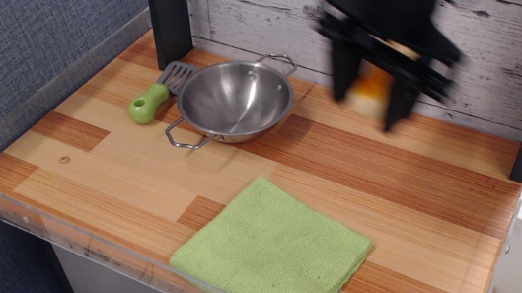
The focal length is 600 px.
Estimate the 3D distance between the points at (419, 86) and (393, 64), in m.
0.022
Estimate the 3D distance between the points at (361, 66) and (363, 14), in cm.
4.9
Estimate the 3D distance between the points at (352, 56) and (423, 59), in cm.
5.1
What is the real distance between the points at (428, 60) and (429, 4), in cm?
3.2
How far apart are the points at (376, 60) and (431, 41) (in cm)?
4.0
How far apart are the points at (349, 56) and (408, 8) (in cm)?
5.7
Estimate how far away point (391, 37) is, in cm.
34.5
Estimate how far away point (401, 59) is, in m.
0.360
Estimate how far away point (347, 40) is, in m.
0.370
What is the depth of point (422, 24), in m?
0.355
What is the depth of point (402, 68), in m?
0.348
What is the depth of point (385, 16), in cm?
34.2
